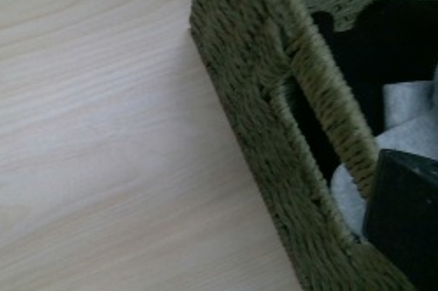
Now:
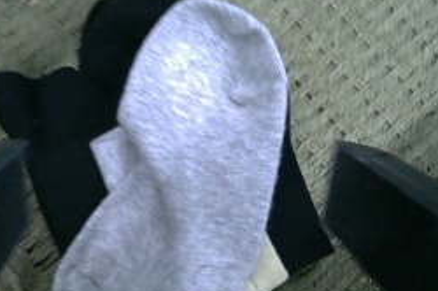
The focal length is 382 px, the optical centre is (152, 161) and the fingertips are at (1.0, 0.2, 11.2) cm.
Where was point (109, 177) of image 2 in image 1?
[394, 115]
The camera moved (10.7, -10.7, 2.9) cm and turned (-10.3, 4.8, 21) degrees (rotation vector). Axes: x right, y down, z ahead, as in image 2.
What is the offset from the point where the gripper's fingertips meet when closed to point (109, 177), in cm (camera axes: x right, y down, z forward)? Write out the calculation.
Match in image 1: (394, 115)
Lens distortion: small
Without the rotation = (394, 115) rotated by (10.3, -4.8, -21) degrees = (320, -32)
Disparity in x = 320 - 109 = 211 px
Pixels from centre = 320 - 152 = 168 px
Depth = (focal length * move right - pixels from centre * move ahead) / disparity = (382 * 10.7 - 168 * 2.9) / 211 = (4087.4 - 487.2) / 211 = 3600.2 / 211 = 17.1 cm
Right of the camera = (x - centre x) * depth / focal length = (109 - 152) * 17.1 / 382 = -1.9 cm
Down from the camera = (y - centre y) * depth / focal length = (177 - 161) * 17.1 / 382 = 0.7 cm
From the fingertips = (right, down, depth) - fingertips = (-1.9, 0.7, 17.1) - (1.0, 0.2, 11.2) = (-2.9, 0.5, 5.9) cm
Is that point where the fingertips would close? no
